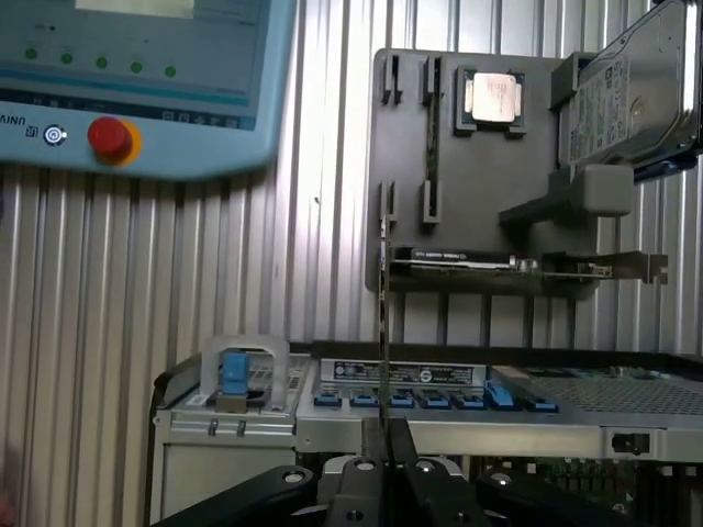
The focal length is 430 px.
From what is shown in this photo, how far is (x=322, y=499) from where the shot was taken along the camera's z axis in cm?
10.1

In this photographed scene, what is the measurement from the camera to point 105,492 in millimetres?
380

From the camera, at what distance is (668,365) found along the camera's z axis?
37.4cm

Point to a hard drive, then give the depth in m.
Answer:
(637, 92), 0.281 m

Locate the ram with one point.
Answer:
[383, 318]

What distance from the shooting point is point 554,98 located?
1.253 feet

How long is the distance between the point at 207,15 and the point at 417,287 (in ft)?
0.96

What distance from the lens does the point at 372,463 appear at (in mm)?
113

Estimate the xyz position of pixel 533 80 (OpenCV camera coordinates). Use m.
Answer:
(0.166, -0.171, 0.389)

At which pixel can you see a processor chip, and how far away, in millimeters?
[494, 98], 374 millimeters

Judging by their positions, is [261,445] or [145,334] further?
[145,334]

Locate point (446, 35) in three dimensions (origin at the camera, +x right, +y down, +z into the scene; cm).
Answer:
(8.8, -21.5, 39.5)

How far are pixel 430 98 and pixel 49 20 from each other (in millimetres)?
325

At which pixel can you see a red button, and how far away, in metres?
[111, 136], 0.326 metres

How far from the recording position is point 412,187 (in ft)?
1.26

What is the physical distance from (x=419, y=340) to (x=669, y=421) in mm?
195

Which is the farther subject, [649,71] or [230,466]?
[649,71]

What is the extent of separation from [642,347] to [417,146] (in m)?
0.28

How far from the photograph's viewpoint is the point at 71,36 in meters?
0.35

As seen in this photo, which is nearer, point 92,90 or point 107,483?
point 92,90

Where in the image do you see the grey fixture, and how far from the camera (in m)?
(483,177), 0.385 m

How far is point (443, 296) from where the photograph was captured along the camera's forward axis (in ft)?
1.29

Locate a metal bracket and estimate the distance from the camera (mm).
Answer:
[638,267], 275 mm
